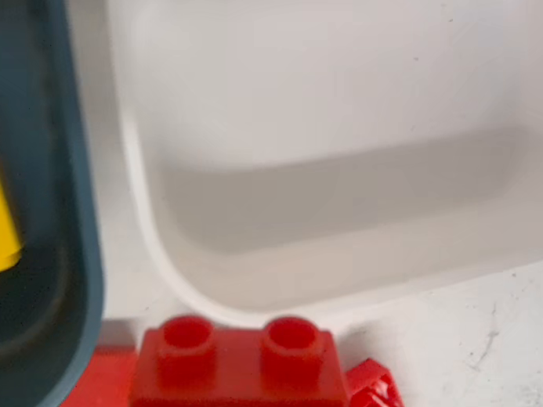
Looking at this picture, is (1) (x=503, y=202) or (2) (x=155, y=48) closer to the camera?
(2) (x=155, y=48)

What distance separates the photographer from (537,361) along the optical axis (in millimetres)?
321

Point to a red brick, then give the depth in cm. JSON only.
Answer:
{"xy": [233, 387], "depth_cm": 7.9}

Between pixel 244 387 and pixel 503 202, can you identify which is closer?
pixel 244 387

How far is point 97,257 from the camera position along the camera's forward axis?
181 mm

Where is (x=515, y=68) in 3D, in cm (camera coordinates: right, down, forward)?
(14.0, -7.4, 30.7)

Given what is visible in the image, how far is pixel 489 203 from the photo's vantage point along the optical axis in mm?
305

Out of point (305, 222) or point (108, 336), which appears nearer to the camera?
point (108, 336)

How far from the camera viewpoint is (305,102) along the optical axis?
0.27 metres

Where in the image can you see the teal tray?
[63,153]

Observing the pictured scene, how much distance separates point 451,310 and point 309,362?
243 millimetres

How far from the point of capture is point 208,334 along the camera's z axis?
0.08m

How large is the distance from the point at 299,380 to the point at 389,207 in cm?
21.6

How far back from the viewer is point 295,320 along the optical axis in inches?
3.44

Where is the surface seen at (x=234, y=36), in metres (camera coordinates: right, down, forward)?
(-0.019, -0.079, 0.256)

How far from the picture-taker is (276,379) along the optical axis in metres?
0.08

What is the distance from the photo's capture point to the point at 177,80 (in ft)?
0.81

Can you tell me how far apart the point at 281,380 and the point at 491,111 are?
0.870ft
